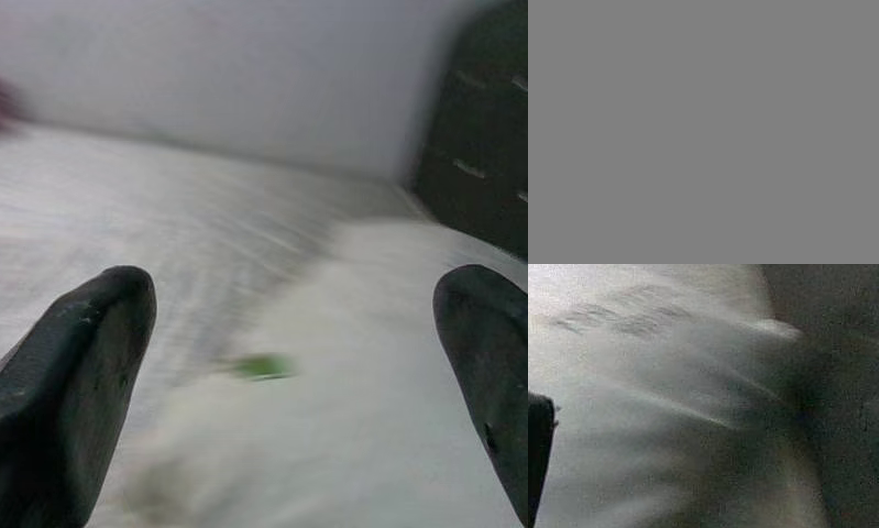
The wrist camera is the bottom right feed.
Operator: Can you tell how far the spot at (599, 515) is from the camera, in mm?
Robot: It's about 230mm away.
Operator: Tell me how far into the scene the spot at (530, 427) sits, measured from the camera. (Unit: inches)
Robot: Depth: 3.5in.
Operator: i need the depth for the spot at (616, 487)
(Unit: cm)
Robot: Estimated at 24.4cm.
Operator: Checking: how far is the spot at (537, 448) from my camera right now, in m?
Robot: About 0.095m from the camera.
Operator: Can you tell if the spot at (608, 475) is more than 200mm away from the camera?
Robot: Yes
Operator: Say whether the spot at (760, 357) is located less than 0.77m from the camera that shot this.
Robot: Yes
